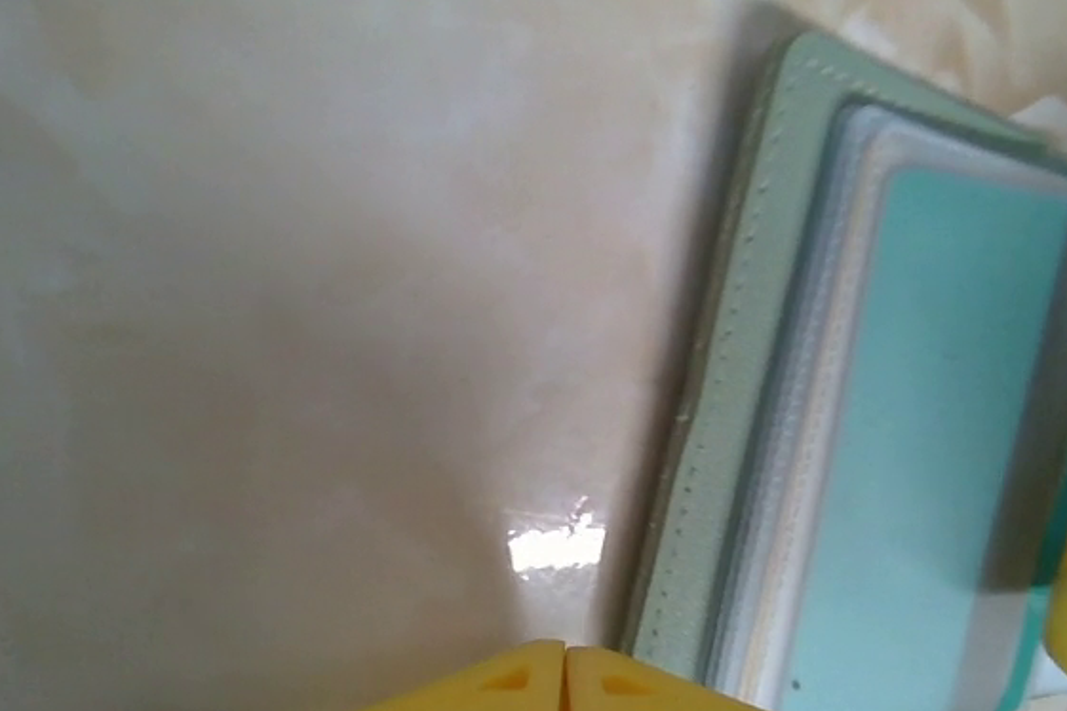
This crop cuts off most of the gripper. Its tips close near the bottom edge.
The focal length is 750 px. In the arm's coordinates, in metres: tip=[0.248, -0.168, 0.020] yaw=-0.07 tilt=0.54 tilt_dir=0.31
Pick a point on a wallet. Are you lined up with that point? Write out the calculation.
Wallet: at (927, 278)
Going straight down, the gripper lands at: (536, 645)
Error right in the picture: about 0.054 m
Error up in the picture: about 0.049 m
Picture right, in the arm's axes = (cos(yaw), sin(yaw)) = (cos(-0.07), sin(-0.07)) = (0.998, -0.070)
Picture up, in the arm's axes = (-sin(yaw), cos(yaw)) = (0.070, 0.998)
Move = error right * picture right + error up * picture up = 0.054 * (0.998, -0.070) + 0.049 * (0.070, 0.998) = (0.057, 0.045) m
New position = tip + move = (0.248, -0.168) + (0.057, 0.045) = (0.305, -0.123) m
Length of the move = sqrt(0.057^2 + 0.045^2) = 0.073 m
Lined up (within 0.02 m)? 0.073 >= 0.02, so no
